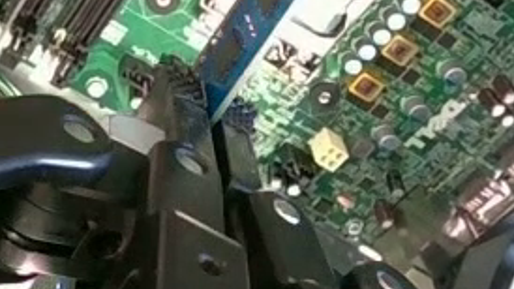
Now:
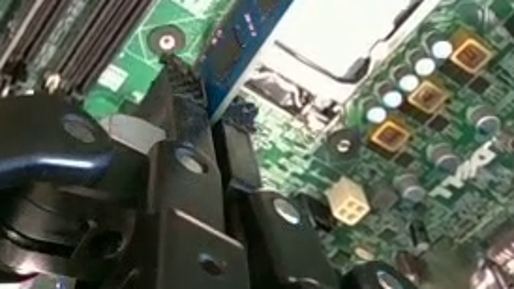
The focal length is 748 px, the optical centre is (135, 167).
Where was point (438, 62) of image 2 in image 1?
[408, 18]
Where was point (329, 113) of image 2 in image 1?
[310, 66]
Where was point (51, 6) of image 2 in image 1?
out of view
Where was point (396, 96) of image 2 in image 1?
[371, 49]
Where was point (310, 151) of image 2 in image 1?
[294, 102]
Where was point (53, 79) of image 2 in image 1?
[60, 33]
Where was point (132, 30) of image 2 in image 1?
out of view
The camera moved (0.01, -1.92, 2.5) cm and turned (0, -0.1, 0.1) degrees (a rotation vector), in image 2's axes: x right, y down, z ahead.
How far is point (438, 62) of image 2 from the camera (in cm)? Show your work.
In image 1: (408, 18)
Lens distortion: small
Without the rotation = (408, 18) rotated by (0, 0.1, -0.1) degrees = (409, 17)
Parallax in y = 17 - 62 = -45 px
Pixels from centre = 17 - 167 = -150 px
Depth = (focal length * move down - pixels from centre * move ahead) / parallax = (748 * (-1.92) - (-150) * 2.5) / (-45) = (-1436.16 - (-375)) / (-45) = -1061.16 / (-45) = 23.6 cm
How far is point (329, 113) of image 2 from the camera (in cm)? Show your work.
In image 1: (310, 66)
Lens distortion: small
Without the rotation = (310, 66) rotated by (0, 0.1, -0.1) degrees = (311, 66)
Parallax in y = 66 - 113 = -47 px
Pixels from centre = 66 - 167 = -101 px
Depth = (focal length * move down - pixels from centre * move ahead) / parallax = (748 * (-1.92) - (-101) * 2.5) / (-47) = (-1436.16 - (-252.5)) / (-47) = -1183.66 / (-47) = 25.2 cm
